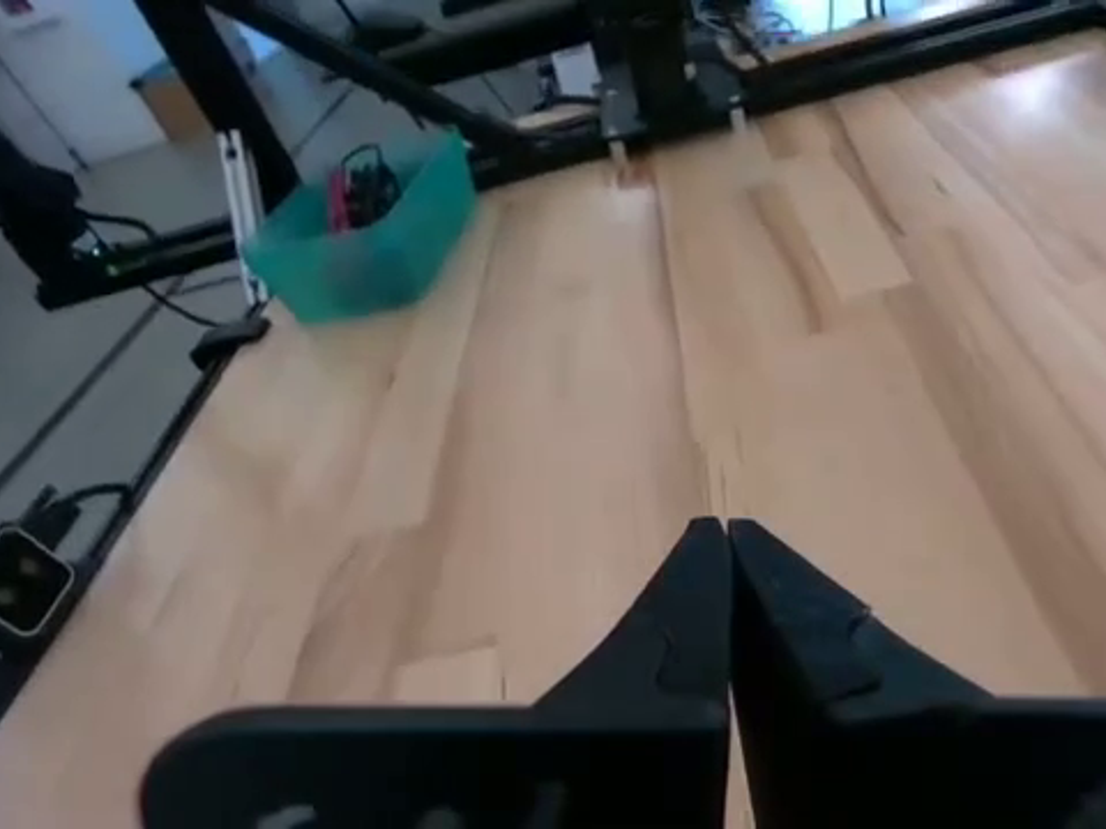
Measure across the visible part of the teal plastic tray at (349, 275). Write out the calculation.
True span ≈ 18.3 cm
Edge pixels: (261, 279), (473, 202)
Span in the image = √((473 - 261)² + (279 - 202)²) = 226 px
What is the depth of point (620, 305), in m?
0.477
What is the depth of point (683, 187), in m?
0.584
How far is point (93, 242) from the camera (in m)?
0.735
